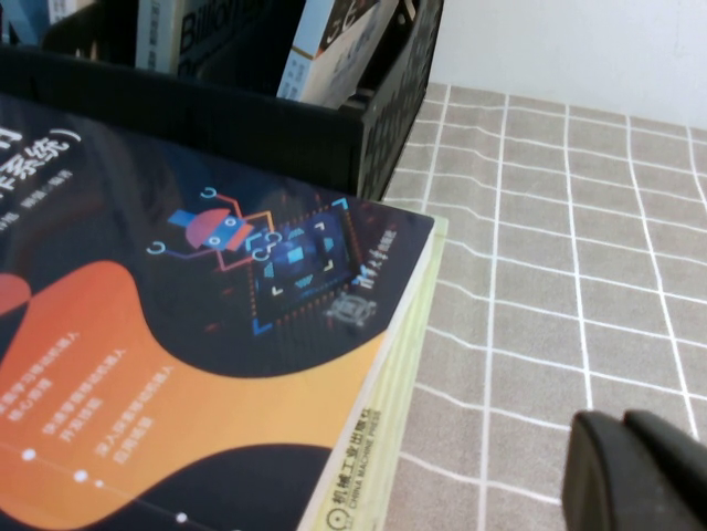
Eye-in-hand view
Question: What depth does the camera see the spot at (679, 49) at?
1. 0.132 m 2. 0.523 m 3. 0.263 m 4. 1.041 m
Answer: 2

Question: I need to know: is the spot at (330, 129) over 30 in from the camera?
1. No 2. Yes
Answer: 1

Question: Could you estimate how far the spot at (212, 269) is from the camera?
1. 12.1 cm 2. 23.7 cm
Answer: 2

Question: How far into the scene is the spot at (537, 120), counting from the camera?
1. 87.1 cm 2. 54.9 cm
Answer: 2

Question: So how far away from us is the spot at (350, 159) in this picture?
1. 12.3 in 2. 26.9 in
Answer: 1

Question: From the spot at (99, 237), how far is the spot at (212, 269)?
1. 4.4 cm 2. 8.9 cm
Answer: 1

